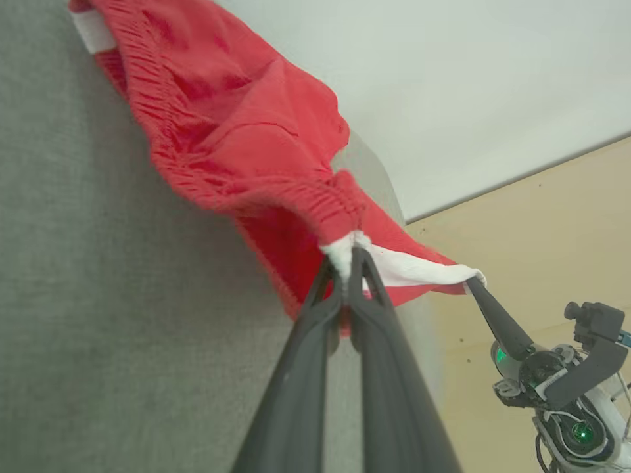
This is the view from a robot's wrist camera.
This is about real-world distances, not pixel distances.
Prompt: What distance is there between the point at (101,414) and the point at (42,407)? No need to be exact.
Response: Around 2 cm.

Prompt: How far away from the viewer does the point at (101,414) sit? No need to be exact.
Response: Around 12 cm.

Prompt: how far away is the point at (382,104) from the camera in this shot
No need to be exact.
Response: Around 72 cm.

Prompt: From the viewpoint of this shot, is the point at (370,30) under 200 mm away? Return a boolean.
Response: False

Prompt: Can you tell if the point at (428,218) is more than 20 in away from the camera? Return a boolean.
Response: True

